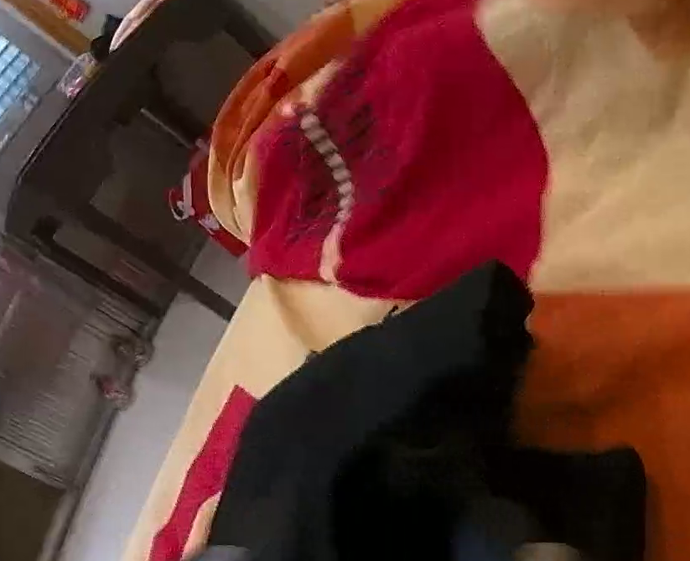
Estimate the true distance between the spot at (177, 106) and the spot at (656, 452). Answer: Going straight from the spot at (177, 106) to the spot at (656, 452) covers 2320 millimetres.
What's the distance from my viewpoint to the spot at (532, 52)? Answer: The picture puts the spot at (532, 52) at a depth of 181 millimetres.
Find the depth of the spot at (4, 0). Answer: Relative to the camera, the spot at (4, 0) sits at a depth of 1643 millimetres.
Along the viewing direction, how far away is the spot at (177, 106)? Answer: Measured from the camera, the spot at (177, 106) is 2123 millimetres away.
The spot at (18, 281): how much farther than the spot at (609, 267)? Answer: Seen from the camera, the spot at (18, 281) lies further off than the spot at (609, 267) by about 1671 millimetres.
